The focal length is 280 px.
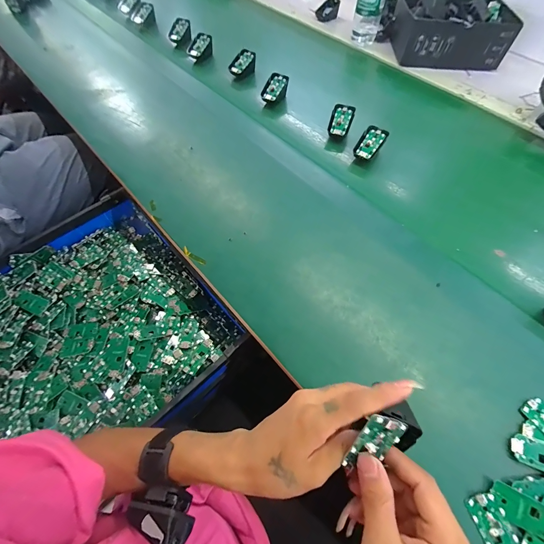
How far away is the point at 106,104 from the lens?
634mm

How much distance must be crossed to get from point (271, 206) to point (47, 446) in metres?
0.42

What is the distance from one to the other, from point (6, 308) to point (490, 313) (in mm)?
799

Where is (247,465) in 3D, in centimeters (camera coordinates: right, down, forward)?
(-2.0, 16.1, 23.0)

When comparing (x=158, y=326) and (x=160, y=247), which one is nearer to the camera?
(x=158, y=326)

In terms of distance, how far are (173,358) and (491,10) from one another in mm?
1068

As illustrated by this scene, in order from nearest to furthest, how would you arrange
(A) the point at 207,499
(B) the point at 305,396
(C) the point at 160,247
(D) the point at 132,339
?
(B) the point at 305,396
(A) the point at 207,499
(D) the point at 132,339
(C) the point at 160,247

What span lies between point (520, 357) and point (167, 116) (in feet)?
2.50

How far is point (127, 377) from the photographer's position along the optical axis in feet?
1.48

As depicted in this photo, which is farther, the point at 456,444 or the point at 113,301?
the point at 113,301

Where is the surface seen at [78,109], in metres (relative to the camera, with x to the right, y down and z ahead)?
(-0.432, -0.364, 0.619)

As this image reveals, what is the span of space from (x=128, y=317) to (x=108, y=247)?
18.5 cm

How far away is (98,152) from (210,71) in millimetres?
380

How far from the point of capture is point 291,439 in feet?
0.72

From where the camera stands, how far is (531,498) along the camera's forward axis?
0.949ft

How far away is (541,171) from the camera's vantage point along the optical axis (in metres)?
0.58

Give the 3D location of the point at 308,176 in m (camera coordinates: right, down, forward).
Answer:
(0.069, -0.181, 0.523)

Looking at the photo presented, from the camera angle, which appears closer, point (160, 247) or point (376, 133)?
point (376, 133)

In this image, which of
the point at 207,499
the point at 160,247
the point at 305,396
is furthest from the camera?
the point at 160,247

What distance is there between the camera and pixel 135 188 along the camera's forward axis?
1.674ft

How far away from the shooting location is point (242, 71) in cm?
66.9

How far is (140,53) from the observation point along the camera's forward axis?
875mm

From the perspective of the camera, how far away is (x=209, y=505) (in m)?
0.40
